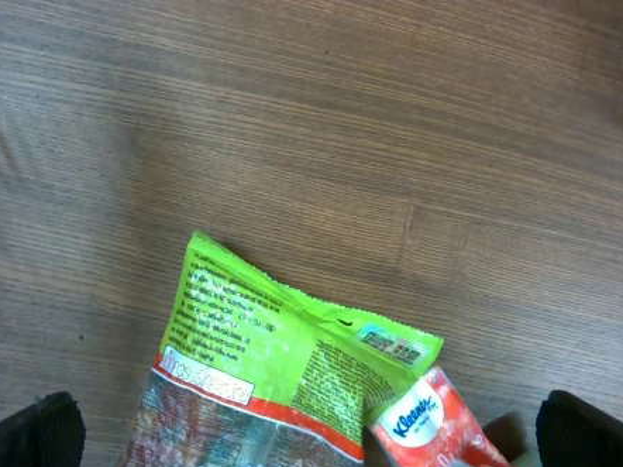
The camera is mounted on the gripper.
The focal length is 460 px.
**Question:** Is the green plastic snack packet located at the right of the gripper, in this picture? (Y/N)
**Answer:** N

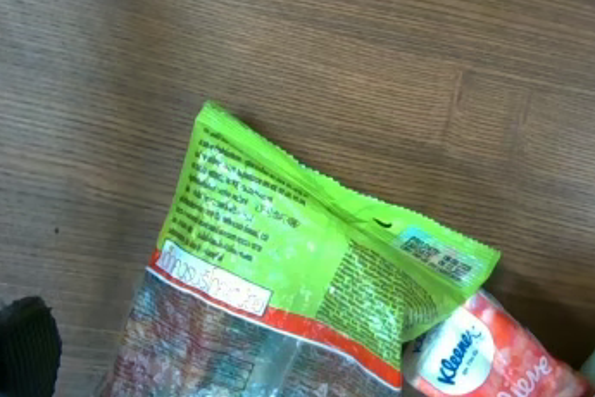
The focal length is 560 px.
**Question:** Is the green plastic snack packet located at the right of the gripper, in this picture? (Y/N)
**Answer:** N

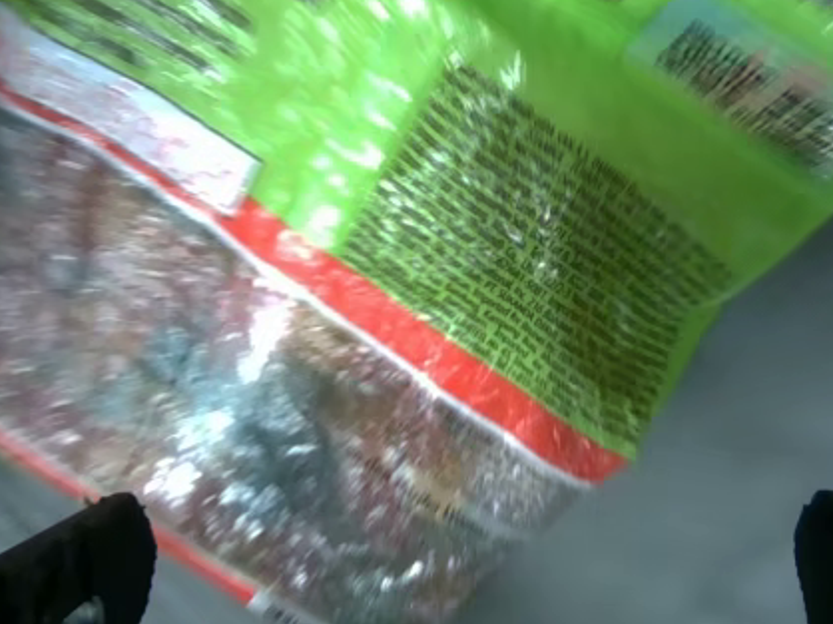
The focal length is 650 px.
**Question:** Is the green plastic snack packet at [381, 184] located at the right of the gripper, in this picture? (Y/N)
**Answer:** N

